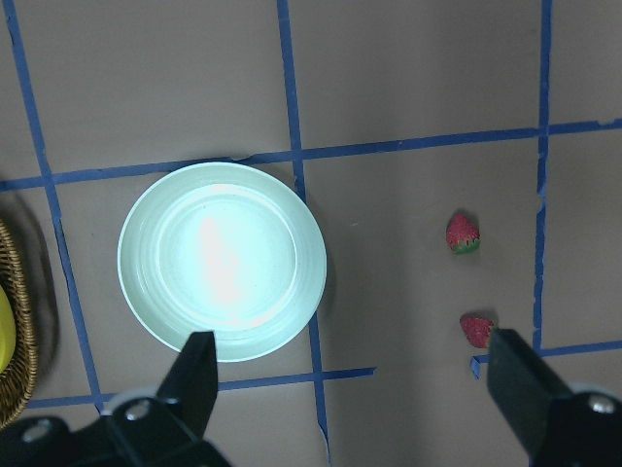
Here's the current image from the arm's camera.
[request] From the gripper, is the strawberry at pixel [463, 233] toward the left or right edge of the image? Format: JSON
[reply] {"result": "right"}
[request] Where is the plate at pixel [221, 253] relative to the strawberry at pixel [463, 233] in the image, left or right? Format: JSON
[reply] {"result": "left"}
